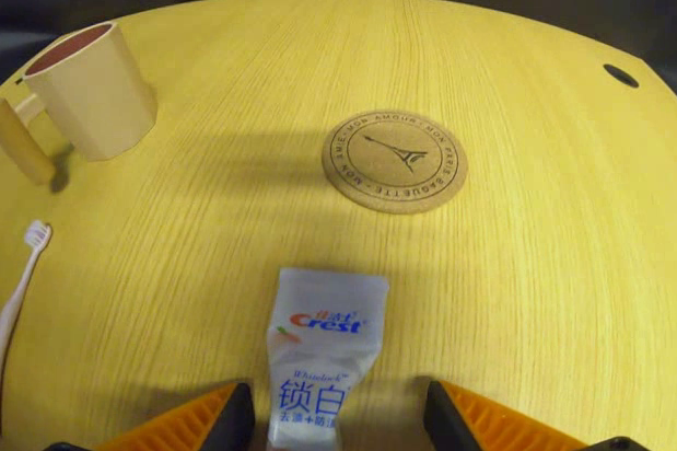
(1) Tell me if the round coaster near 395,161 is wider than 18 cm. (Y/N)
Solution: N
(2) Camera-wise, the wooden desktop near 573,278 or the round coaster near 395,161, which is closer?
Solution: the wooden desktop
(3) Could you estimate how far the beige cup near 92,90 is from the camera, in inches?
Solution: 6.6 in
